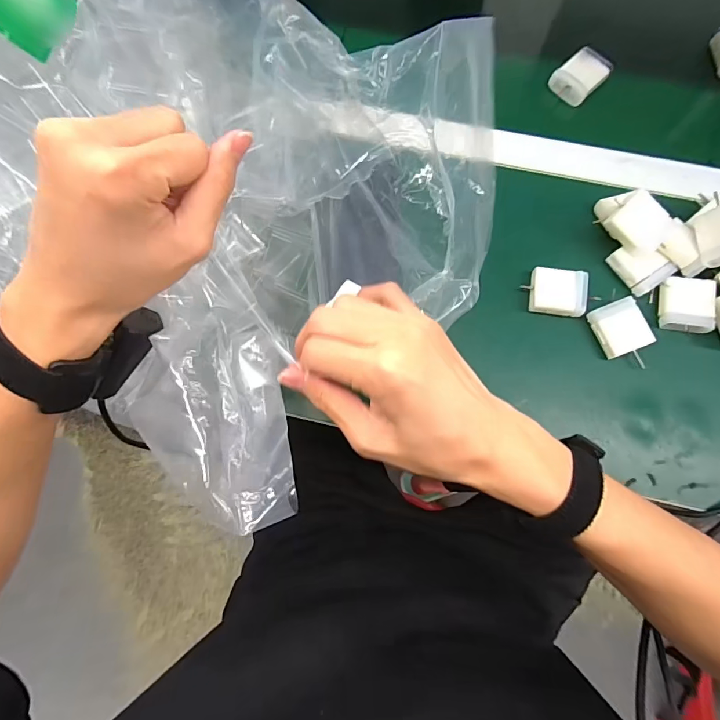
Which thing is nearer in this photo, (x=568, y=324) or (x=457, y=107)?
(x=457, y=107)

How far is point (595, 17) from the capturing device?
1.420 meters

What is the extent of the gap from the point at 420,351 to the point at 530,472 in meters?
0.096

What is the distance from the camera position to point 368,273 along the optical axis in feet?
1.020

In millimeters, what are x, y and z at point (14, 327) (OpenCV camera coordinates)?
(-186, -18, 230)

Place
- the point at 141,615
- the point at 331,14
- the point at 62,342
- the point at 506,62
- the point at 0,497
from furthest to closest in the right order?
the point at 331,14 → the point at 141,615 → the point at 506,62 → the point at 0,497 → the point at 62,342

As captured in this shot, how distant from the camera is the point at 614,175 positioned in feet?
1.499

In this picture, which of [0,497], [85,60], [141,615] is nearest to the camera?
[0,497]

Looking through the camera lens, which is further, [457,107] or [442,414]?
[457,107]

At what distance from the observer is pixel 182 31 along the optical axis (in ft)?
1.224

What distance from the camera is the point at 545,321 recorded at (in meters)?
0.409

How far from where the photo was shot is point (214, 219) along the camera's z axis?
0.231 metres

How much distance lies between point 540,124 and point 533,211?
2.212 ft

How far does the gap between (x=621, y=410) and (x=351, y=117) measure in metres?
0.358

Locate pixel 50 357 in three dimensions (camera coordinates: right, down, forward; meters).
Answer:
(-0.169, -0.001, 0.233)

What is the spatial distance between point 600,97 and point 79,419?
137.0 centimetres

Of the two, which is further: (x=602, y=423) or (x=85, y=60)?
(x=602, y=423)

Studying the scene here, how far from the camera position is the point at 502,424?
0.832 feet

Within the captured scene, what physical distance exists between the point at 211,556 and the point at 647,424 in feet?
3.361

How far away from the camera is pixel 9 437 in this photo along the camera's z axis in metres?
0.244

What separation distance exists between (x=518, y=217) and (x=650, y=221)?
112 millimetres

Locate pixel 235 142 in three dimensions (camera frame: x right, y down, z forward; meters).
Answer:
(-0.066, -0.115, 0.227)

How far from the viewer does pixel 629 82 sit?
0.859m
